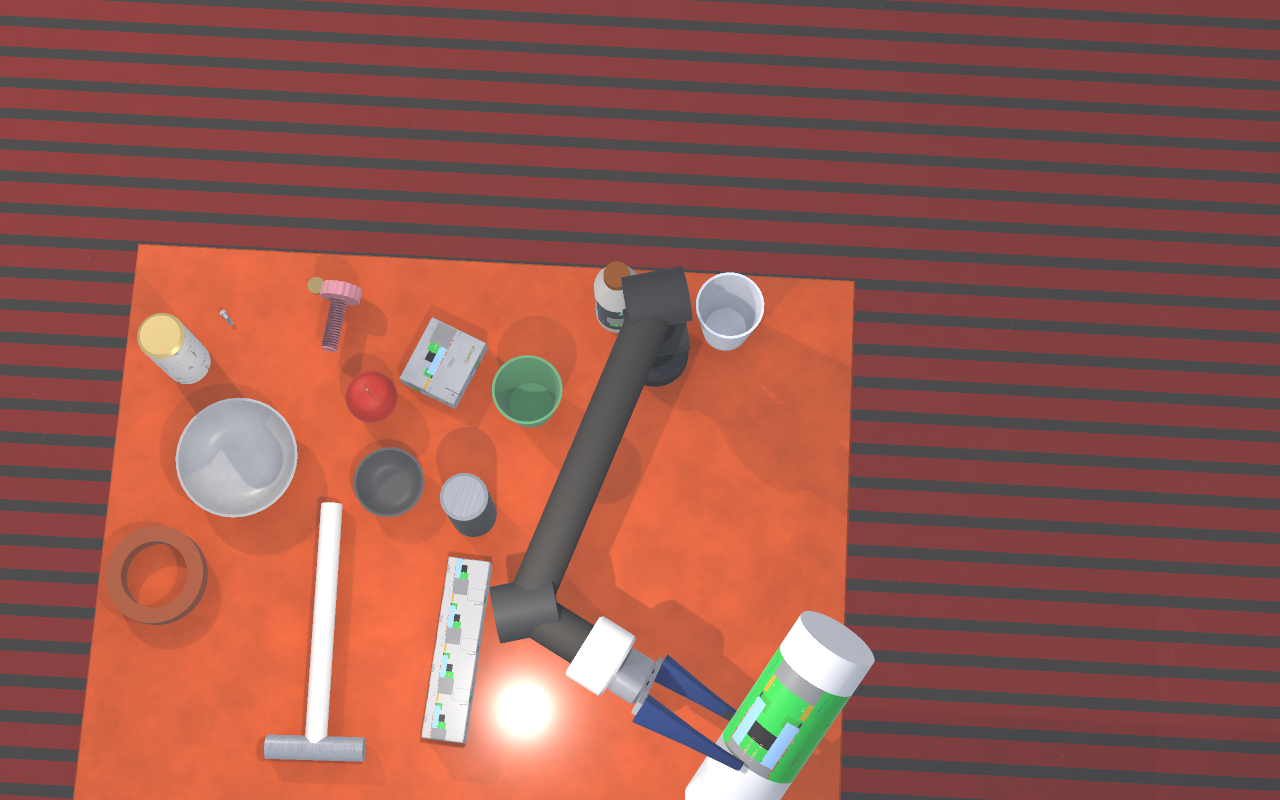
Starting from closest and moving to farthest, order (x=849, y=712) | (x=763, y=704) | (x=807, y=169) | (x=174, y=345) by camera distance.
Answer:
1. (x=763, y=704)
2. (x=174, y=345)
3. (x=849, y=712)
4. (x=807, y=169)

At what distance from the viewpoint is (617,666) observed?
72.76 inches

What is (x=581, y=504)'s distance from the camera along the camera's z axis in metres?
1.878

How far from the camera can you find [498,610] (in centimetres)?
185.8

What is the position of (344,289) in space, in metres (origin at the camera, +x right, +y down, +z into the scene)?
(-0.346, -0.129, 2.113)

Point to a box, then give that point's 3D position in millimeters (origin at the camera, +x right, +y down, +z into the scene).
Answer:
(457, 650), at (-206, 282, 2031)

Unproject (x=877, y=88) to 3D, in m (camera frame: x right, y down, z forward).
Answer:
(0.394, -0.517, 2.991)

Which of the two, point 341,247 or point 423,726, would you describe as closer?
point 423,726

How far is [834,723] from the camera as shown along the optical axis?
205.1 cm

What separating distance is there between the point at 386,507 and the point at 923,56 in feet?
4.522

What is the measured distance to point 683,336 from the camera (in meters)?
2.003

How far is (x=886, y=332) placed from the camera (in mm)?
2901

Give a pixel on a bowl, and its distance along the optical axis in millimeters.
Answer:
(236, 457), 2111 millimeters

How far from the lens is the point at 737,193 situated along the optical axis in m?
2.951

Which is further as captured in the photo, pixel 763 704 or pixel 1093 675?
pixel 1093 675

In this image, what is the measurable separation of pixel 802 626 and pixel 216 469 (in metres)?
0.736

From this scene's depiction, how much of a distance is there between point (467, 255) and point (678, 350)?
979 millimetres

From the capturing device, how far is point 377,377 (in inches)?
82.13

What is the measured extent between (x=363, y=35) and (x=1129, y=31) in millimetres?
1280
